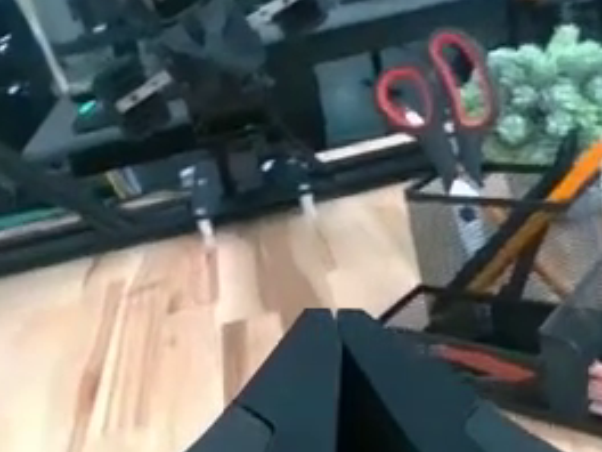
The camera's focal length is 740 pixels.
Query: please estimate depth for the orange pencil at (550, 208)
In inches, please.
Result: 15.2
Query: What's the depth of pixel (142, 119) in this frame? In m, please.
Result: 0.589
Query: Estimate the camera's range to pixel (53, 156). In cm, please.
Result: 100.7
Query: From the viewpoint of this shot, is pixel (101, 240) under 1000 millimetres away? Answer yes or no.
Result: yes
